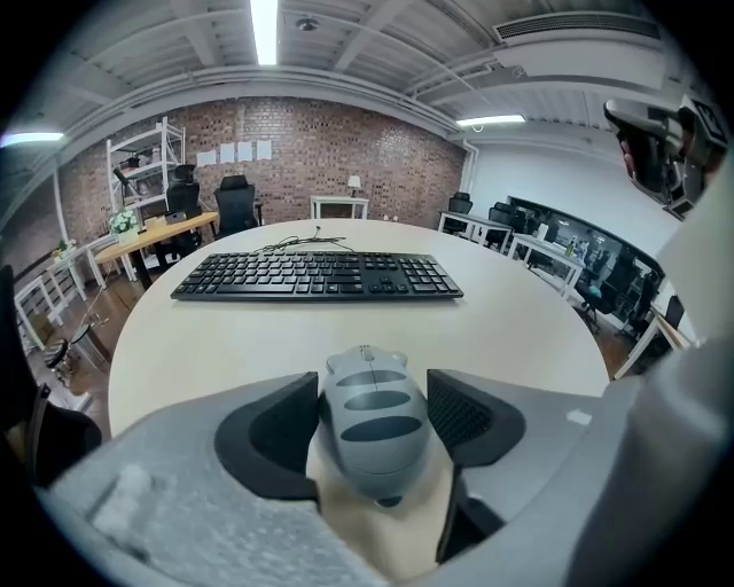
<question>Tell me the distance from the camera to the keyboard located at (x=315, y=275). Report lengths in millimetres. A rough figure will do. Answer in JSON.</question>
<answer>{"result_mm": 243}</answer>
